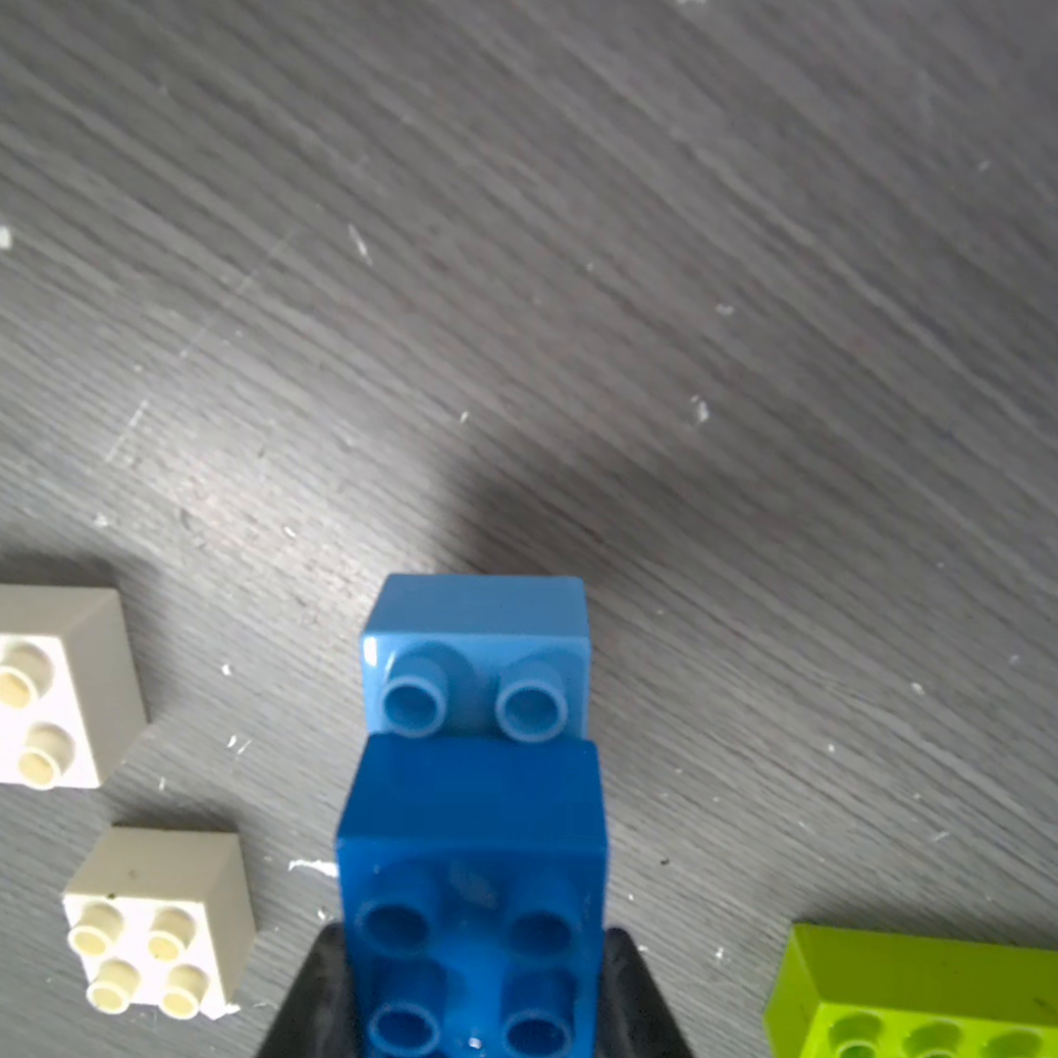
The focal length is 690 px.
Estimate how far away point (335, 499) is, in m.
0.12
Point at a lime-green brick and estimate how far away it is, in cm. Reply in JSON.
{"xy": [917, 1030], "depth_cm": 14.0}
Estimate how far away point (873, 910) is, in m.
0.15
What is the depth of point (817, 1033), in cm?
14.2
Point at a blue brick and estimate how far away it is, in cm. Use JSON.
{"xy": [469, 831], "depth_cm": 7.6}
